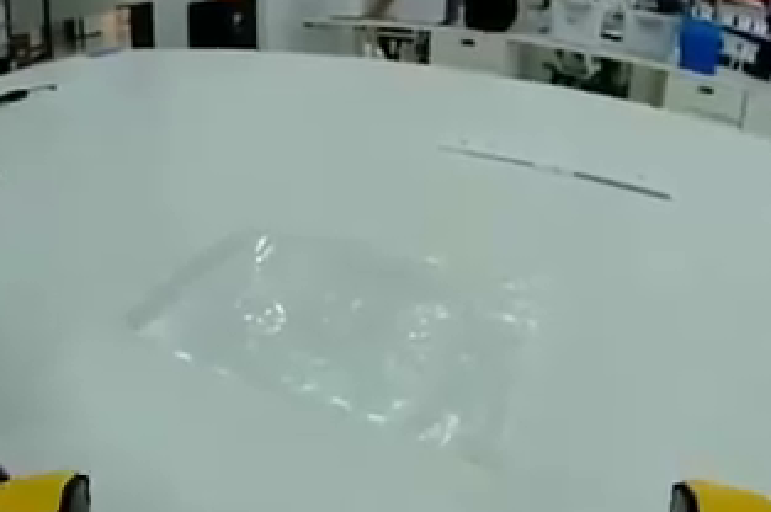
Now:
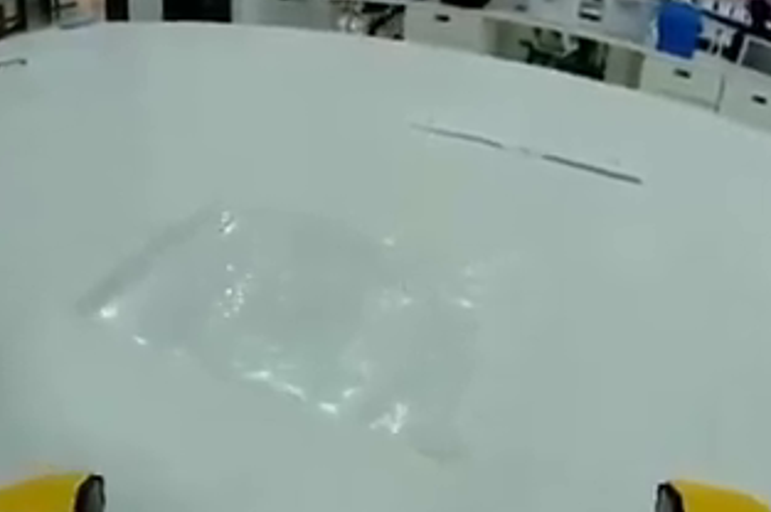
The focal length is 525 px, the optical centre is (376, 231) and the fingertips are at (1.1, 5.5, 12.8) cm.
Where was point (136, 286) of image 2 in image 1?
[175, 304]
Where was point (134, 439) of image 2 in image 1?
[176, 452]
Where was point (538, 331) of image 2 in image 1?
[574, 343]
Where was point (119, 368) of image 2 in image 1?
[161, 383]
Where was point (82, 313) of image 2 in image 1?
[121, 330]
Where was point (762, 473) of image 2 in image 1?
out of view
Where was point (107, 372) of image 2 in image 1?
[148, 388]
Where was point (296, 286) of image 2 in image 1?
[339, 304]
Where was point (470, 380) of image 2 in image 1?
[511, 392]
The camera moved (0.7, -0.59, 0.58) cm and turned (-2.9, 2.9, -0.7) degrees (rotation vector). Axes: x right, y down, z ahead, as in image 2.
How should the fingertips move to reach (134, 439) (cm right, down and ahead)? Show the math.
Same point in image 1: (176, 452)
Lens distortion: too large to triangulate
Estimated depth ≈ 21.7 cm
Right of the camera ≈ -11.5 cm
Down from the camera ≈ 9.9 cm
Offset = (right, down, depth) - fingertips = (-11.5, 9.9, 21.7) - (1.1, 5.5, 12.8) = (-12.6, 4.4, 8.9) cm
Is that point where the fingertips would close? no
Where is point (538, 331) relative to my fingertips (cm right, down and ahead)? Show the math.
Same point in image 1: (574, 343)
Lens distortion: too large to triangulate
Estimated depth ≈ 31.4 cm
Right of the camera ≈ 10.1 cm
Down from the camera ≈ 6.3 cm
Offset = (right, down, depth) - fingertips = (10.1, 6.3, 31.4) - (1.1, 5.5, 12.8) = (9.0, 0.8, 18.6) cm
Is that point where the fingertips would close? no
